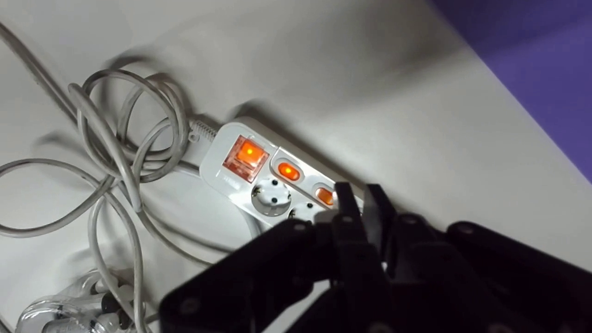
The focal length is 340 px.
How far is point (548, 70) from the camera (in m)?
0.29
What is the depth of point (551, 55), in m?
0.29
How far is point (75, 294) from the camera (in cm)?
42.9
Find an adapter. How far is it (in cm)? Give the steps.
Position in the image: (257, 169)
Edges: (248, 212), (293, 145)
Size in pixels = √((293 − 248)² + (212 − 145)²) = 81 px
Physical size ≈ 8.0 cm
Distance from the camera = focal length × physical size ÷ size in pixels = 340 × 8.0 ÷ 81 = 33.6 cm
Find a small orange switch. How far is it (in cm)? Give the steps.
Position in the image: (288, 171)
Edges: (279, 165), (298, 177)
Size in pixels = √((298 − 279)² + (177 − 165)²) = 22 px
Physical size ≈ 2.2 cm
Distance from the camera = focal length × physical size ÷ size in pixels = 340 × 2.2 ÷ 22 = 34.0 cm
